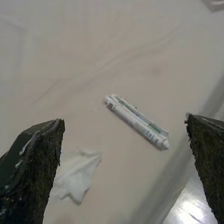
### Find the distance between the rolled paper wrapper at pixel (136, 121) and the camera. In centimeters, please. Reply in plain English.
Looking through the camera, the rolled paper wrapper at pixel (136, 121) is about 37.9 centimeters away.

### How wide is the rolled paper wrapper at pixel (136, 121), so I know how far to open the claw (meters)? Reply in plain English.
The estimated width of the rolled paper wrapper at pixel (136, 121) is 0.029 meters.

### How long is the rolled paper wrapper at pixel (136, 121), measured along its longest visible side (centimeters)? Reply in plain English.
The estimate for the length of the rolled paper wrapper at pixel (136, 121) is 15.4 centimeters.

